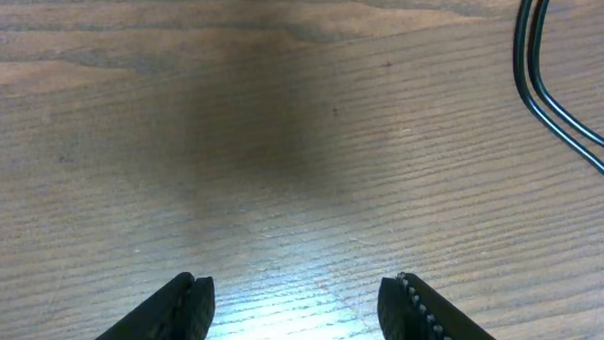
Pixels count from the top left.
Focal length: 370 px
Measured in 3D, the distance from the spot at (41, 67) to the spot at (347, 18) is 154 millimetres.
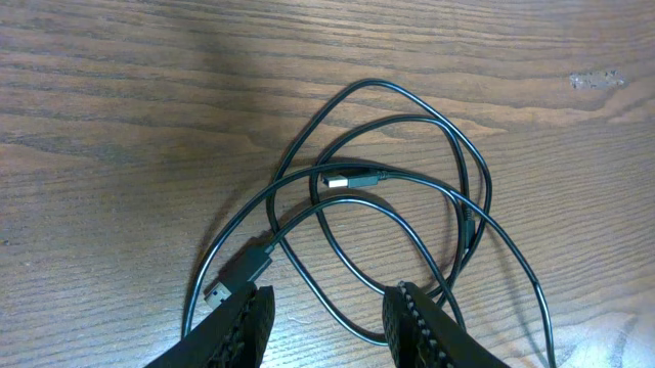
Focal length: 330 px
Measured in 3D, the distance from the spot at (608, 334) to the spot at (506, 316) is 116 millimetres.
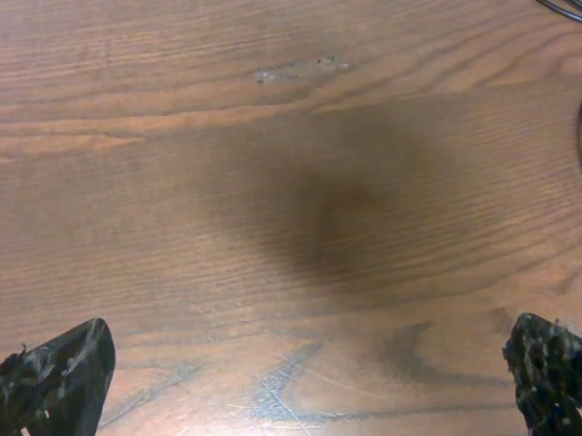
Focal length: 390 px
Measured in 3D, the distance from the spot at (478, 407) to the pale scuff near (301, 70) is 293 millimetres.
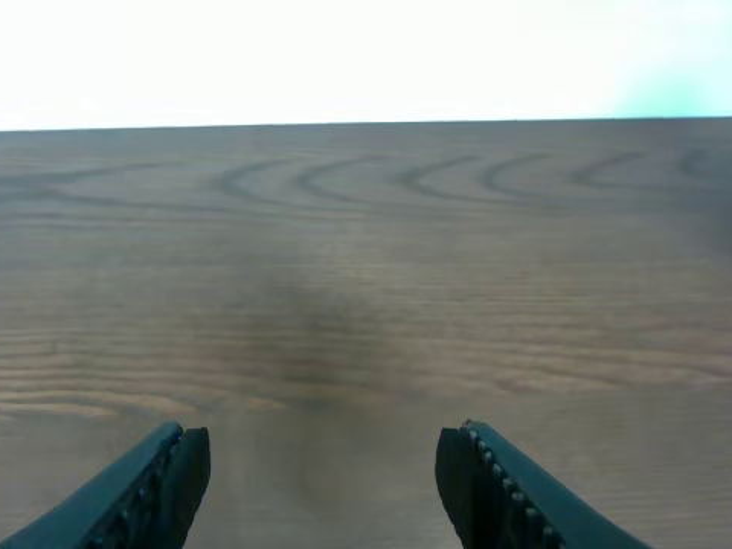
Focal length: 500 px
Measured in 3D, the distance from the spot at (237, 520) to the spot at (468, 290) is 275 millimetres.
